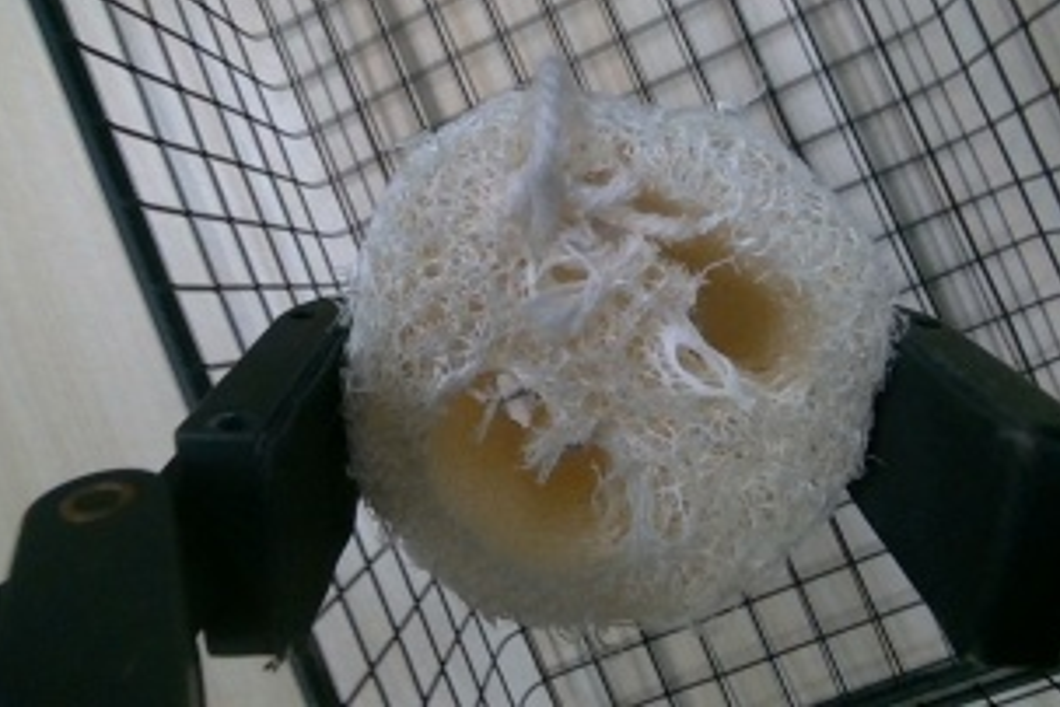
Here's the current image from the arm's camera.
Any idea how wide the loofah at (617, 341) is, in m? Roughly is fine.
0.05 m
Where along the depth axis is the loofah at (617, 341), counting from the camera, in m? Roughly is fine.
0.07 m
